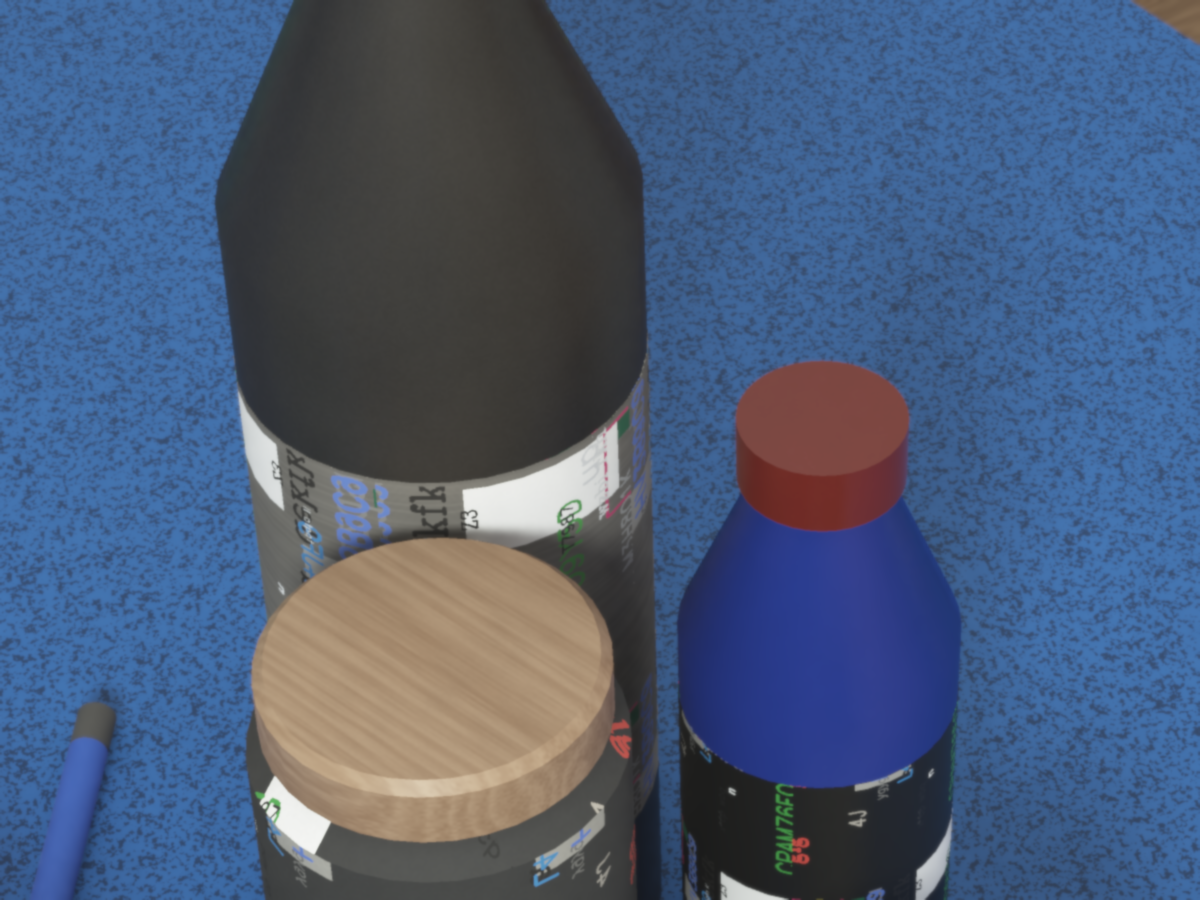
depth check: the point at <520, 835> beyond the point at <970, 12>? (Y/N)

N.

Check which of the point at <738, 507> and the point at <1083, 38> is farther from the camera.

The point at <1083, 38>.

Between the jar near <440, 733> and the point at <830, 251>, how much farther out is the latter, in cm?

31.8 cm.

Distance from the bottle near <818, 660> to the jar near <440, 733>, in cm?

7.4 cm.

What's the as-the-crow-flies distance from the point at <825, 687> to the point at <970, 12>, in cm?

39.7 cm.

